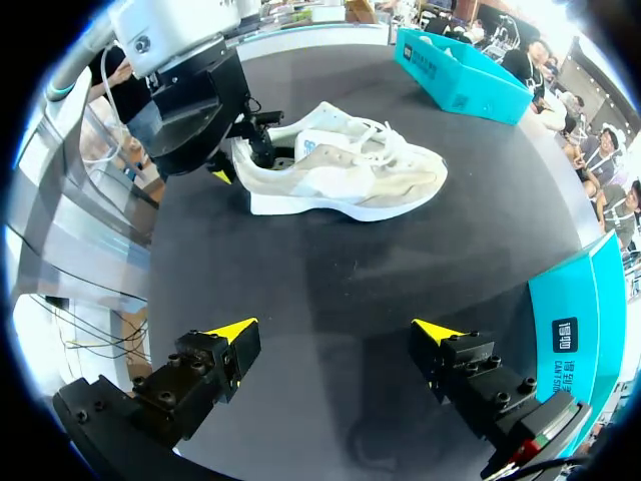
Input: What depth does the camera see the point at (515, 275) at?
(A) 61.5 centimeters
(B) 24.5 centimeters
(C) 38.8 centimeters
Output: B
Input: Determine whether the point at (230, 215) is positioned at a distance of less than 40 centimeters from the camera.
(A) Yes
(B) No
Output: A
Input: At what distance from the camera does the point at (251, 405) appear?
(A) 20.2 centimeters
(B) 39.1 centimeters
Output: A
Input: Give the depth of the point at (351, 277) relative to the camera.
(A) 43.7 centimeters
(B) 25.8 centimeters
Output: B
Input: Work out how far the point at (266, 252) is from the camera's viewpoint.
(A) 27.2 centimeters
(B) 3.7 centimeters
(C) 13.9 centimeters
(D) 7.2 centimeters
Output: A
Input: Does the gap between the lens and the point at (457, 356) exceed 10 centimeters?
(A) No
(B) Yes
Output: A
